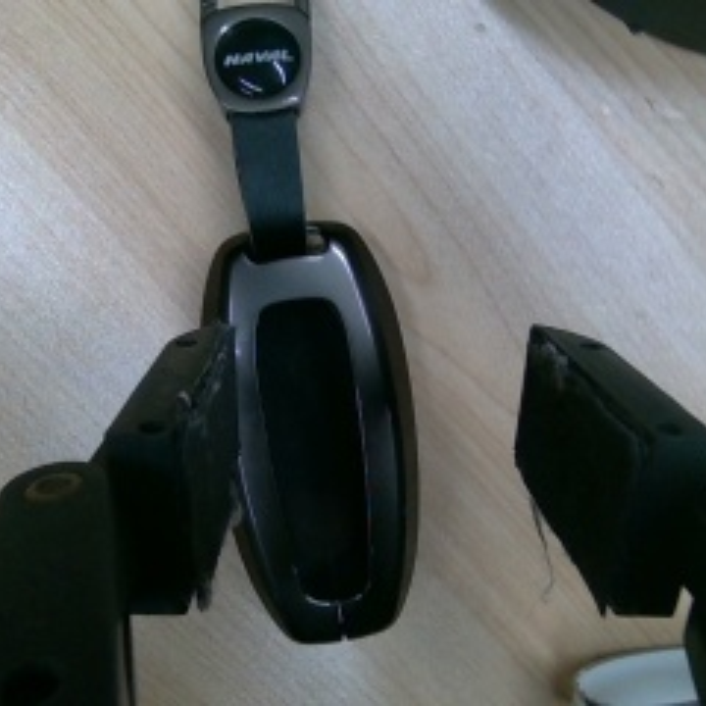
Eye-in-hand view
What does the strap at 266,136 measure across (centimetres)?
1.1 centimetres
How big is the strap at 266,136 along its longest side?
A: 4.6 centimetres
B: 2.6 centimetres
B
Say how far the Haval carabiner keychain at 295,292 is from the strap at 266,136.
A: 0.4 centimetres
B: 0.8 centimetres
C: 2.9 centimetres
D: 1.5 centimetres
C
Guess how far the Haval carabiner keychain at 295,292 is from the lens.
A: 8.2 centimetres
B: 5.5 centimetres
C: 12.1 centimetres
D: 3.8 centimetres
C
